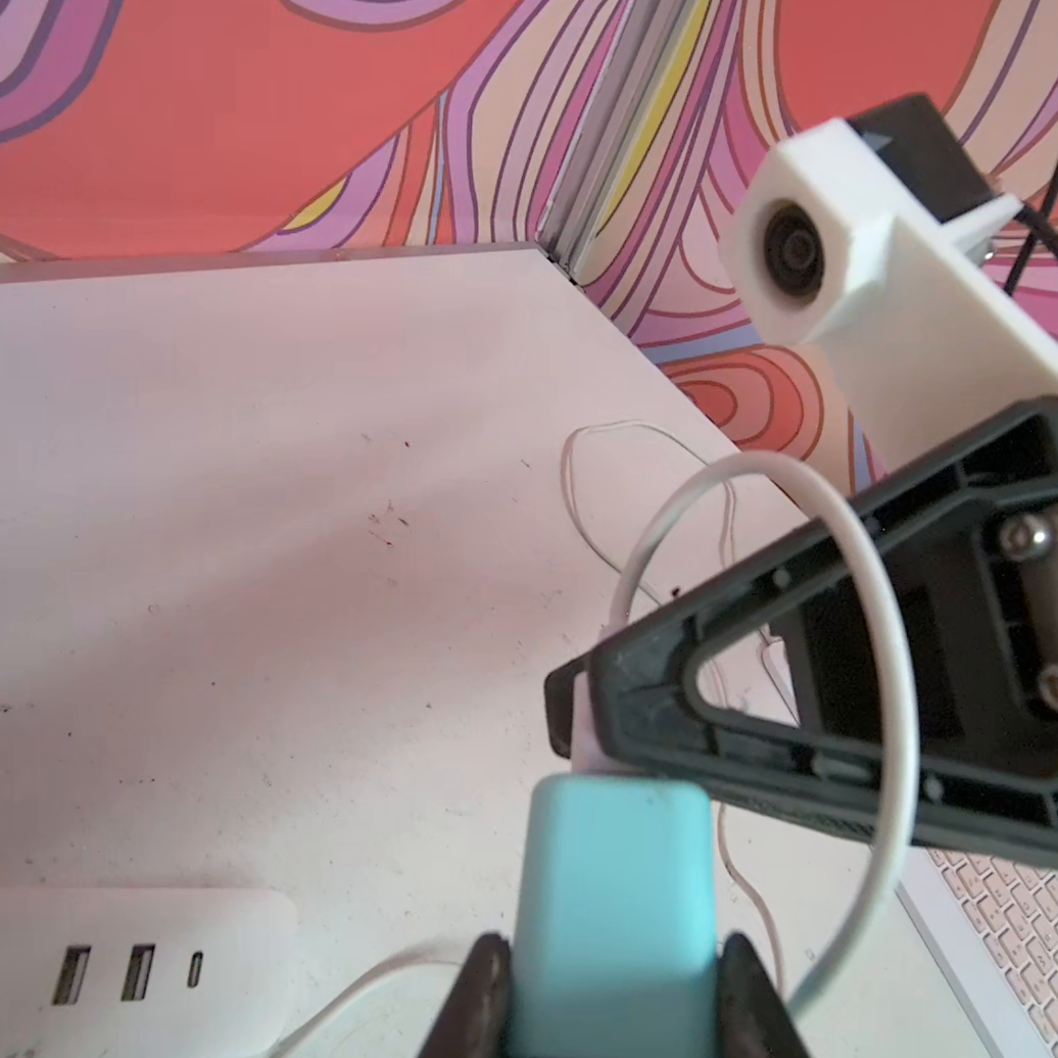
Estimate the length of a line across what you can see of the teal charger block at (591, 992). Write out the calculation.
True size ~ 2.6 cm
Edge pixels: (512, 991), (718, 994)
Size in pixels = sqrt((718 - 512)**2 + (994 - 991)**2) = 206 px
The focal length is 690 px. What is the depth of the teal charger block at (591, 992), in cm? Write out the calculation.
Distance from the camera = focal length * true size / size in pixels = 690 * 2.6 / 206 = 8.7 cm
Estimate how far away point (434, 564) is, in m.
0.332
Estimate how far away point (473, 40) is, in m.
0.453
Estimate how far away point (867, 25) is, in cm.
46.7
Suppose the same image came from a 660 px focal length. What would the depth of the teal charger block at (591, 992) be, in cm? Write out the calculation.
Distance from the camera = focal length * true size / size in pixels = 660 * 2.6 / 206 = 8.3 cm
